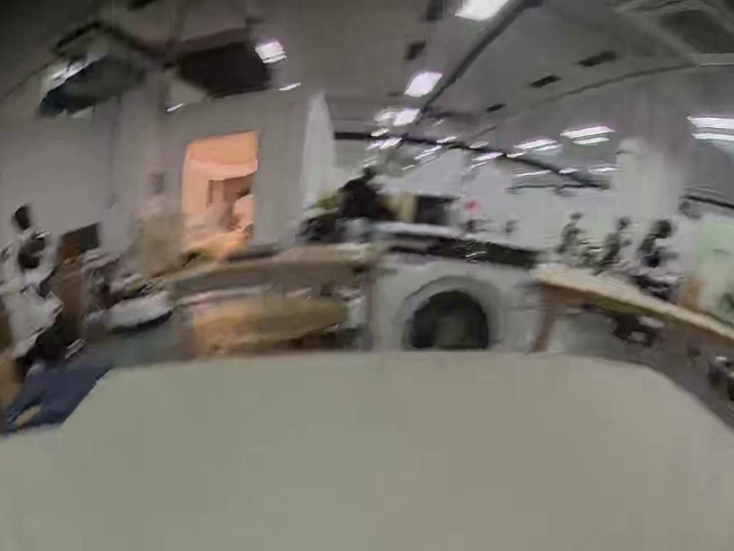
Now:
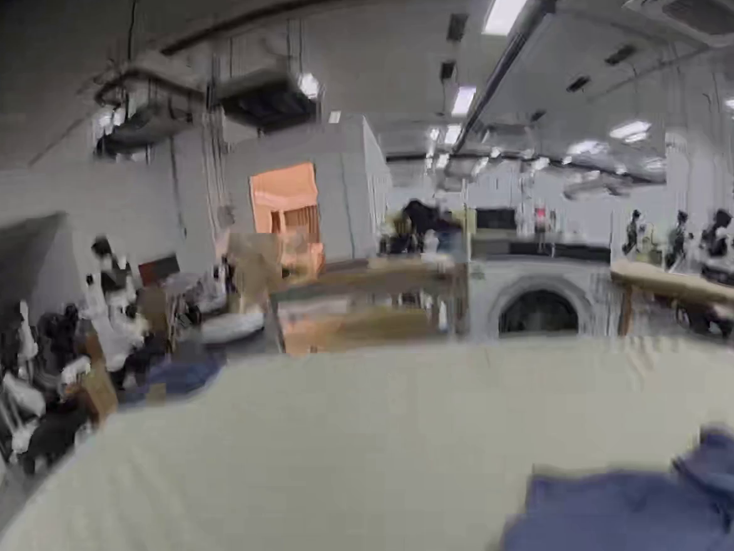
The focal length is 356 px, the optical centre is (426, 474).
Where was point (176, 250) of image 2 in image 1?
[101, 220]
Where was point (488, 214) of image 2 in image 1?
[427, 201]
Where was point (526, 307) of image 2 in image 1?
[439, 309]
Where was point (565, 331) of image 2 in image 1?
[482, 340]
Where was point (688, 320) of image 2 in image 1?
[613, 328]
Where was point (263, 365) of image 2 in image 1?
[138, 379]
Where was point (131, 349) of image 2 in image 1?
[39, 332]
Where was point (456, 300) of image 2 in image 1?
[368, 297]
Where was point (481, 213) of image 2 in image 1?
[420, 199]
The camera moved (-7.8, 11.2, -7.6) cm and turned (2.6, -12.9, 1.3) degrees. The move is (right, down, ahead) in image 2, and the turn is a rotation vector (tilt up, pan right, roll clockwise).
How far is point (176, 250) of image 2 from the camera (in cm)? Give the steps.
Match in image 1: (101, 220)
Lens distortion: too large to triangulate
Depth ≈ 384.6 cm
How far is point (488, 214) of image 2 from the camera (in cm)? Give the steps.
Match in image 1: (427, 201)
Lens distortion: too large to triangulate
Depth ≈ 585.1 cm
